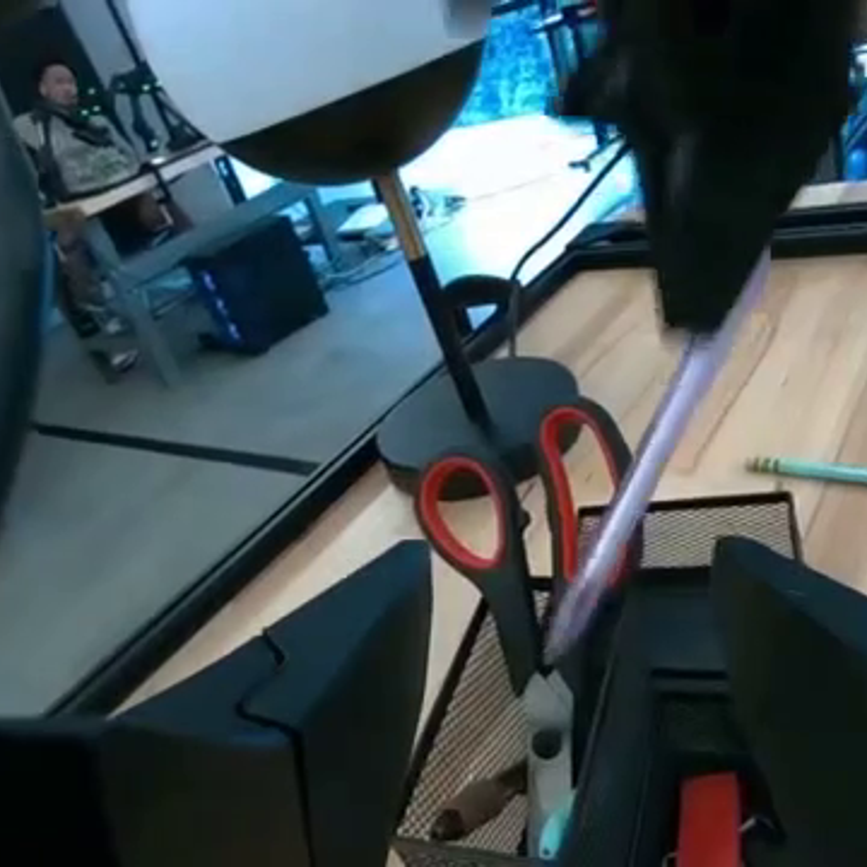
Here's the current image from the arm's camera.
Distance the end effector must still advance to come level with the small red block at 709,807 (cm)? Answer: about 11.9 cm
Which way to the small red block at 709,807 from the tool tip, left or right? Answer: right
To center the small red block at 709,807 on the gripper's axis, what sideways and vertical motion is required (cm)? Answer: right 6.2 cm, down 16.3 cm
